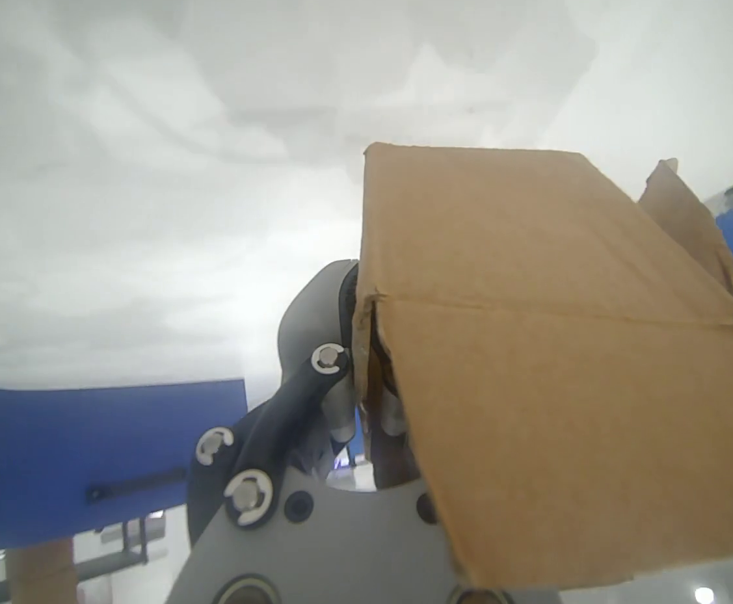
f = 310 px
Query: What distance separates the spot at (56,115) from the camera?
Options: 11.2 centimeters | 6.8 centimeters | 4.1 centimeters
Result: 11.2 centimeters
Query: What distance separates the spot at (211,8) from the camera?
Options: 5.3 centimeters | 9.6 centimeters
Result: 9.6 centimeters
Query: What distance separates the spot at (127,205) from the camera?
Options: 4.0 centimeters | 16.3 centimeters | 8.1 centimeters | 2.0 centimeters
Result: 16.3 centimeters
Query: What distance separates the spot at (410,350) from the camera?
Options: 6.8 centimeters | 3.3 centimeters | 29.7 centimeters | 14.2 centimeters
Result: 6.8 centimeters
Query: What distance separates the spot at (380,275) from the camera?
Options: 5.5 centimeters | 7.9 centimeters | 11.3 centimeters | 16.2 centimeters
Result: 7.9 centimeters
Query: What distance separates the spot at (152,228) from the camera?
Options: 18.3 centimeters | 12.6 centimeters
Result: 18.3 centimeters
